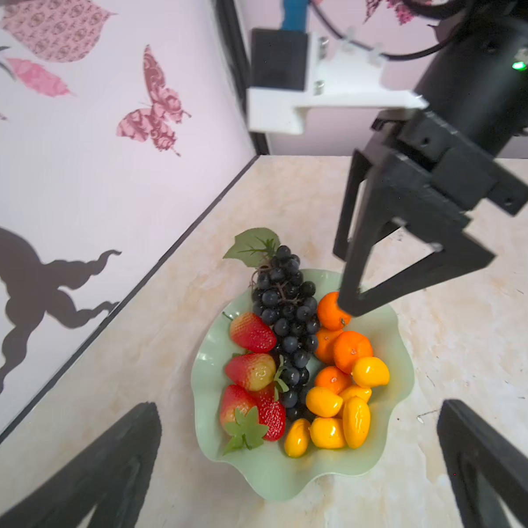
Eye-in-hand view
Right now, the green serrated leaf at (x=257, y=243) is 290 mm from the gripper tips.
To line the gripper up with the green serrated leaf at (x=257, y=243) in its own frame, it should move 44 mm left and 72 mm down.
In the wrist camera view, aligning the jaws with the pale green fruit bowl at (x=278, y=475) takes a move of 13 mm left and 186 mm down.
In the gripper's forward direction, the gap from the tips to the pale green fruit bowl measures 83 mm.
